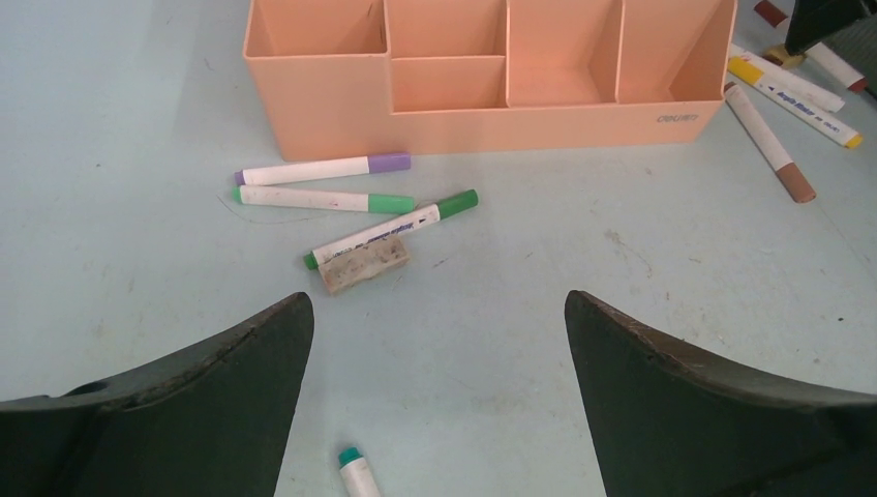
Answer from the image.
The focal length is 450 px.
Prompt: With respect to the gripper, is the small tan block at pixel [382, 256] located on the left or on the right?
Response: Left.

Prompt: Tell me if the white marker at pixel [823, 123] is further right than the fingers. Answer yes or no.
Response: Yes.

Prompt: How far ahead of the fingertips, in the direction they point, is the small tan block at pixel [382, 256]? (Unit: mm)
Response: 93 millimetres.

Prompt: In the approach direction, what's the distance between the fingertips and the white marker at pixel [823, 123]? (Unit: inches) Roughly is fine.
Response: 9 inches.

